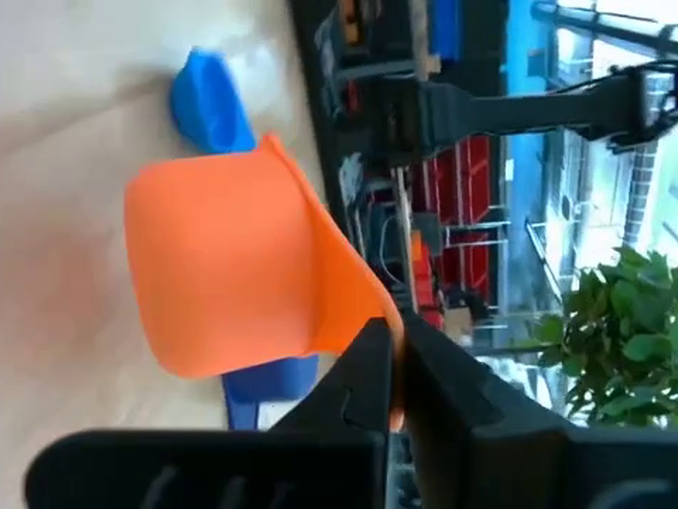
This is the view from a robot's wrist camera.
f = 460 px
Does the point at (x=28, y=409) appear closer to the camera than the point at (x=85, y=348) in this picture? Write 1 for yes and 0 for no.
1
In this image, which is closer: the point at (x=62, y=349) or the point at (x=218, y=316)? Tell me briefly.
It looks like the point at (x=218, y=316) is nearer.
Judge whether the point at (x=208, y=86) lies more than 0.4 meters away from the camera. Write 1 for yes and 0 for no.
0
How far is the point at (x=211, y=43) located from the point at (x=218, y=316)? Tell me briefly.
About 0.225 meters, straight-line.
What depth would a depth sensor at the camera report for the point at (x=174, y=37)? Tell me briefly.
0.248 meters from the camera.
What is the depth value of the point at (x=211, y=43)? Tell me briefly.
It's about 0.288 meters away.
For the log: distance between the point at (x=208, y=86) and the point at (x=85, y=348)? Tell me briefly.
Somewhere around 0.147 meters.
